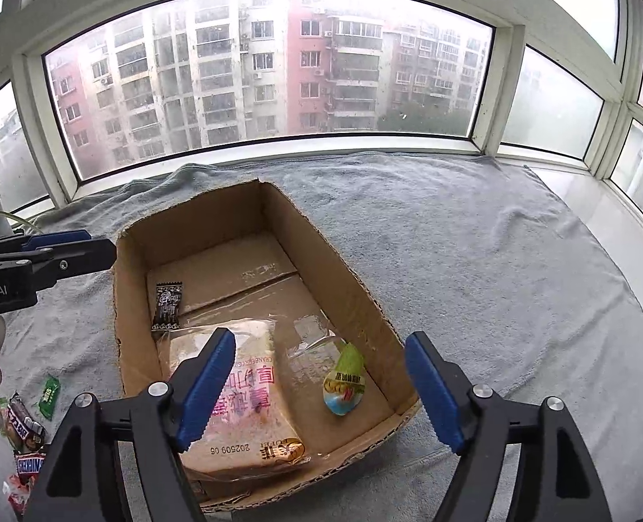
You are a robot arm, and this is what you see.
1. Length of the straight line joining the spot at pixel (95, 219) and the spot at pixel (394, 123) (inches)?
22.1 inches
2. which of the spot at pixel (208, 483) and the spot at pixel (158, 130) does the camera see from farther away
the spot at pixel (158, 130)
3. Roughly how much farther back than the spot at pixel (461, 328) is the spot at pixel (394, 123) (inches)?
9.6 inches
4. Check whether the distance from the camera to the spot at pixel (141, 187) exceeds 30 inches. True or false?
false
